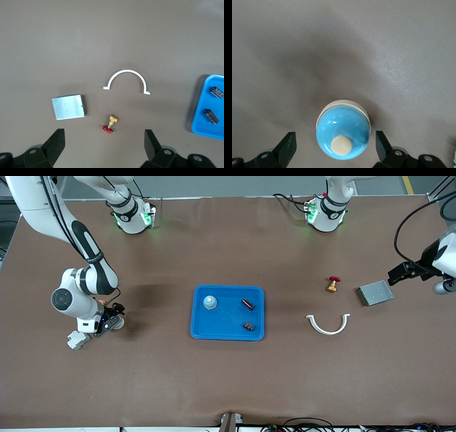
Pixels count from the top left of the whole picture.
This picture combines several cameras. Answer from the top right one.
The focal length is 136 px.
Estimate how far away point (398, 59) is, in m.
0.146
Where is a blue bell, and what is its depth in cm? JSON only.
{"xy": [343, 136], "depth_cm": 12.6}
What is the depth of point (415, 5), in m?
0.135
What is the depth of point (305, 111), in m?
0.164
